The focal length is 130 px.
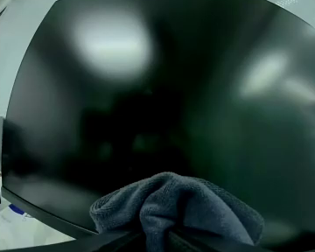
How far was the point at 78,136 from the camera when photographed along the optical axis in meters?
0.12

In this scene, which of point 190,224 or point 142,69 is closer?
point 190,224

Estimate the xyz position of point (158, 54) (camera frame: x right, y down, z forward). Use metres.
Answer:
(0.001, -0.067, 0.121)

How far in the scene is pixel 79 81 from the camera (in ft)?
0.42

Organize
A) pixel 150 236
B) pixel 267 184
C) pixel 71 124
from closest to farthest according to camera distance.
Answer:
pixel 150 236
pixel 267 184
pixel 71 124

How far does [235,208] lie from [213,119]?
0.237 feet

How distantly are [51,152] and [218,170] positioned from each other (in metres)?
0.17

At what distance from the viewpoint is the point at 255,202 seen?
0.09 metres

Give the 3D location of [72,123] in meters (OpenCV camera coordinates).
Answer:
(-0.084, -0.006, 0.122)

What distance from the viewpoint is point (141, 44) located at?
0.409 ft

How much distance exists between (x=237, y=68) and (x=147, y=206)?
0.463 feet

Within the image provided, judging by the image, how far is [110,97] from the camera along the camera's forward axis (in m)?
0.12

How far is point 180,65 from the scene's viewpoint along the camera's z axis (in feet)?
0.38

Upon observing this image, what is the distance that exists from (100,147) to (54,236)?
21.3 cm

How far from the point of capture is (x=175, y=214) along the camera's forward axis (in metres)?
0.08

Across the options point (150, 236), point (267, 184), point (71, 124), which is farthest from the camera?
point (71, 124)

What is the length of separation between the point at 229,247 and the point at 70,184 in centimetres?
15.1

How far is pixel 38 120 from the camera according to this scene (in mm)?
130

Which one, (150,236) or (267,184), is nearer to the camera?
(150,236)

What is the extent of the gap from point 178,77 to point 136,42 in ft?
0.19

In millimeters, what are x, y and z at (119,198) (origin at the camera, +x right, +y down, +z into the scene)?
(-30, 54, 88)

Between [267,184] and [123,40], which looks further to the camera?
[123,40]

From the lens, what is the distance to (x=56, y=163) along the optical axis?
120 mm
